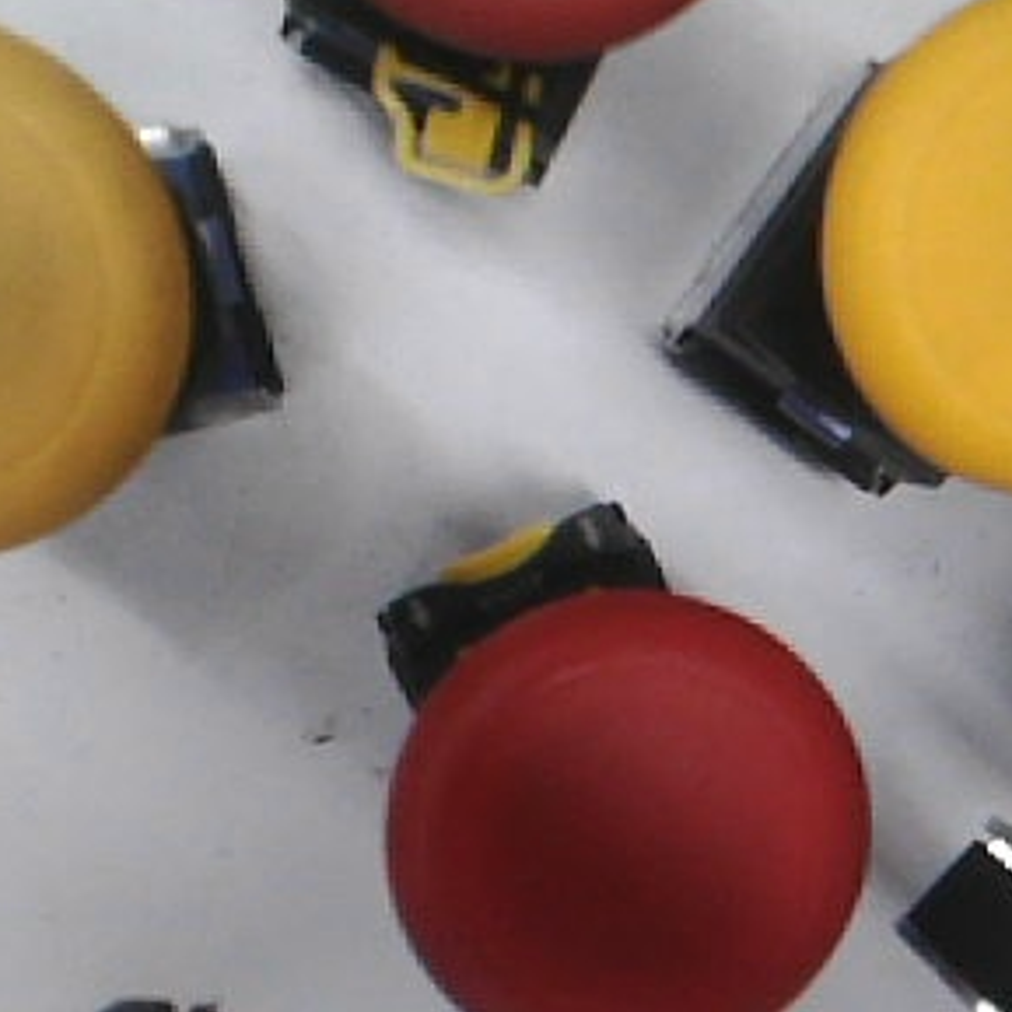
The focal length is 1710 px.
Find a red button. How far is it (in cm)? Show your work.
Pixel: (628, 793)
Opposite edges: (390, 829), (866, 829)
Apparent span = 866 - 390 = 476 px
Real span ≈ 3.7 cm
Depth = focal length × real span / apparent span = 1710 × 3.7 / 476 = 13.3 cm
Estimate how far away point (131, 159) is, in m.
0.122
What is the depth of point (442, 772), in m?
0.131
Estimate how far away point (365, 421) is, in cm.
19.8
